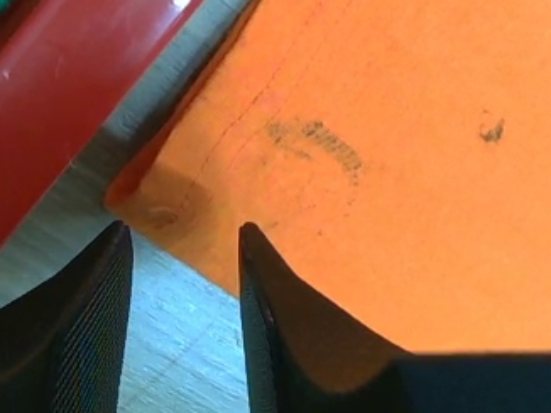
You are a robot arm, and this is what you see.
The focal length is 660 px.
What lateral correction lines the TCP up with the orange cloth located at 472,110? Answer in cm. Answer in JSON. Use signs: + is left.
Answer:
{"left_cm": -7.6}
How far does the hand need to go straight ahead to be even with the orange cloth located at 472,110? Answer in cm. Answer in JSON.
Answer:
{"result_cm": 4.1}
